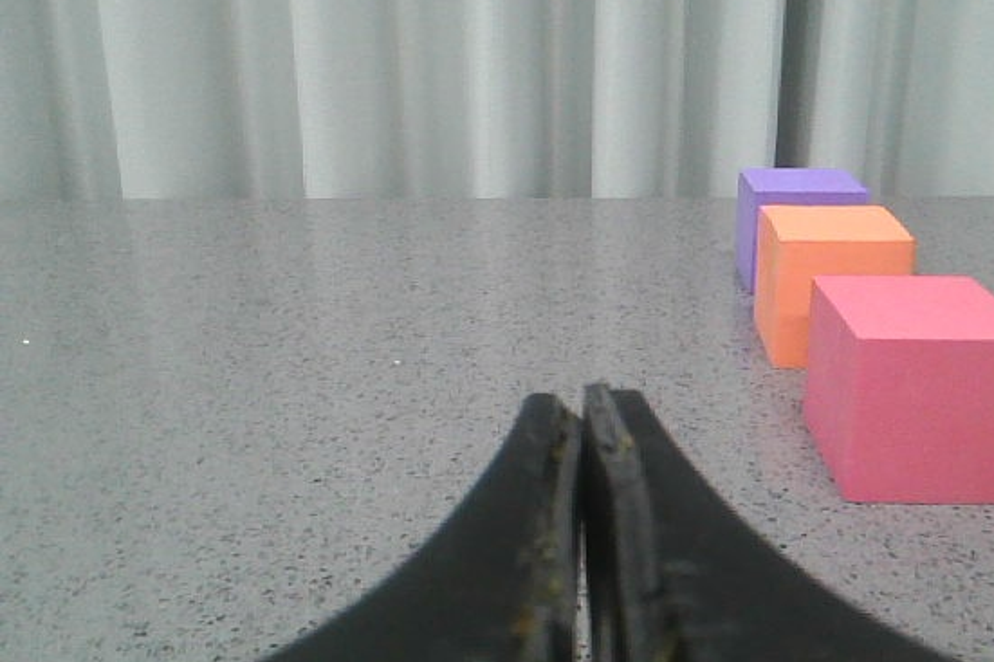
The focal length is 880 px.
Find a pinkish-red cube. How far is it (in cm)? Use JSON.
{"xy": [924, 379], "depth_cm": 28.8}
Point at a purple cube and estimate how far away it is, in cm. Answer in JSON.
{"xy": [760, 184], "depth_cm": 49.9}
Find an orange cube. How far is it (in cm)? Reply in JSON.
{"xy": [807, 242], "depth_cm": 38.6}
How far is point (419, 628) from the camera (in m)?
0.06
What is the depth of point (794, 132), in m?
0.73
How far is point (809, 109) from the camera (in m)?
0.72
